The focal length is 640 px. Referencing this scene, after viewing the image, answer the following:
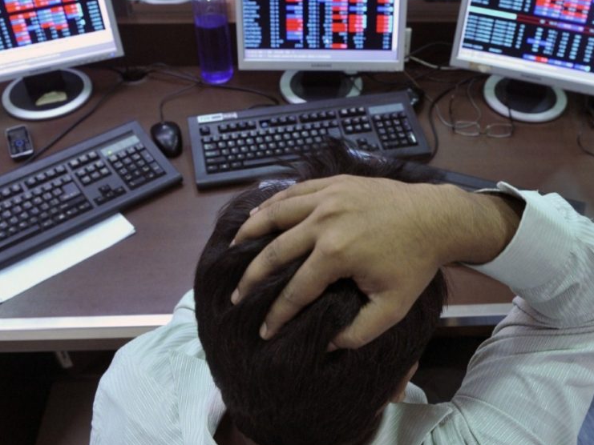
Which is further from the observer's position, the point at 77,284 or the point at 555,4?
the point at 555,4

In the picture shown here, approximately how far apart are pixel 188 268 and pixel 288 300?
0.63m

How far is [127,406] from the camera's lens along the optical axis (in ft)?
2.56

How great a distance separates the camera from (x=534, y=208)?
2.60 feet

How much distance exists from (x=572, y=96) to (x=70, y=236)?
1.22 m

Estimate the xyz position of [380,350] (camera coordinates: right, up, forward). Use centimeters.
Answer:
(8, -13, 64)

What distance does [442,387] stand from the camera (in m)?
1.48

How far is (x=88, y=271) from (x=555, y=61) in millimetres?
1110

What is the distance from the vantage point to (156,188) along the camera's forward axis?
1.31m

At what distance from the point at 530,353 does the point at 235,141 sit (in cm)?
78

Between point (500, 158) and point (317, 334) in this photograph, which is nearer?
point (317, 334)

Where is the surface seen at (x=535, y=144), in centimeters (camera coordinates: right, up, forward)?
(54, 18, 145)

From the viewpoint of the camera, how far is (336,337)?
61cm

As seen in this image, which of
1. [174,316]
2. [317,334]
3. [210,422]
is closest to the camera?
[317,334]

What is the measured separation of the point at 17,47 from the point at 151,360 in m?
0.96

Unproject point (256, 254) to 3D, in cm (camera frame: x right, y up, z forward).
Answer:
(-4, -3, 64)

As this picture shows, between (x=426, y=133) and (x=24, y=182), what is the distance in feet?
2.88

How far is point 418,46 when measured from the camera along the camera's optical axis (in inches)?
66.3

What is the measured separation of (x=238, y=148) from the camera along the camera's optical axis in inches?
54.0

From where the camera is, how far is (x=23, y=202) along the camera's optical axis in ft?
4.08

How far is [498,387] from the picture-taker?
2.69ft

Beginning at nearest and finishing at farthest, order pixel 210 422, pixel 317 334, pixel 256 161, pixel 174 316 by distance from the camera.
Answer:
1. pixel 317 334
2. pixel 210 422
3. pixel 174 316
4. pixel 256 161

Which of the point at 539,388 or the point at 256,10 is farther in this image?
the point at 256,10
